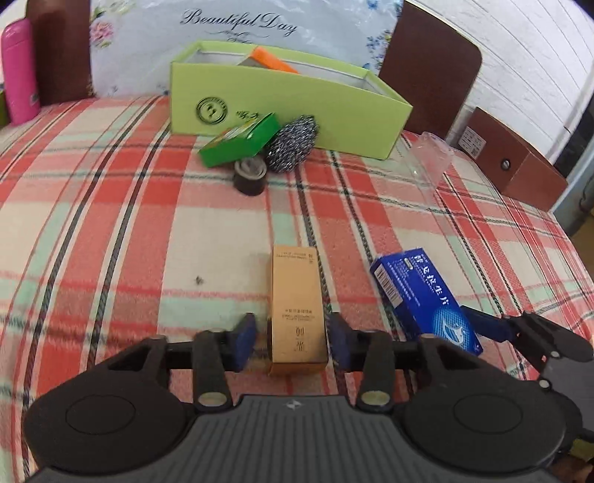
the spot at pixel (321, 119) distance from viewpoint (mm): 284
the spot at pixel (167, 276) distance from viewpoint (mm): 173
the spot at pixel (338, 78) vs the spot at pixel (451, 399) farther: spot at pixel (338, 78)
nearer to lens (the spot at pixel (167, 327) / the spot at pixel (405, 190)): spot at pixel (167, 327)
